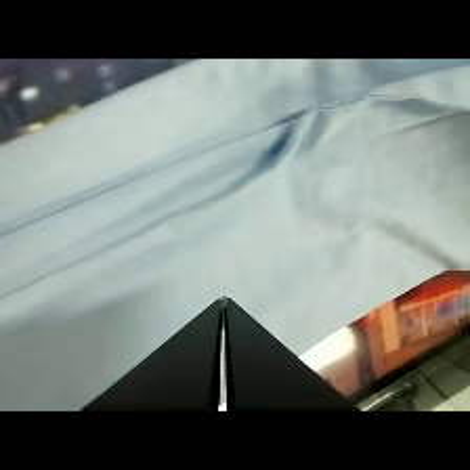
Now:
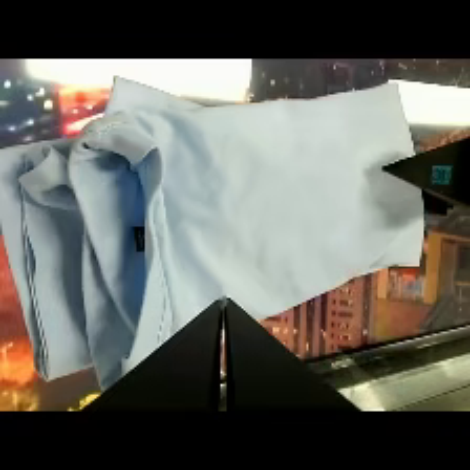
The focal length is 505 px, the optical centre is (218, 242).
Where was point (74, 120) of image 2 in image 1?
out of view
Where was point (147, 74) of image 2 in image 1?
out of view
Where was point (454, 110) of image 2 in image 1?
out of view
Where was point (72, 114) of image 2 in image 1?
out of view
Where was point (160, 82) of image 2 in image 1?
out of view
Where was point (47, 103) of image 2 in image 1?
out of view
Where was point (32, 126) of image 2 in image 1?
out of view
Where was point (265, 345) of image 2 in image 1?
on the gripper
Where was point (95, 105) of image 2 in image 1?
out of view
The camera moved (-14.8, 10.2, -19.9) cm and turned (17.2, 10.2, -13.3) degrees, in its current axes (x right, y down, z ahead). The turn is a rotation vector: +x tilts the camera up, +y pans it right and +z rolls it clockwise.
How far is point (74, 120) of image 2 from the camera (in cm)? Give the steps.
Same point in image 1: out of view, so can't triangulate
Estimated depth ≈ 32.4 cm
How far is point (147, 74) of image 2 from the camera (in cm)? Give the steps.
Same point in image 1: out of view, so can't triangulate
Estimated depth ≈ 34.4 cm
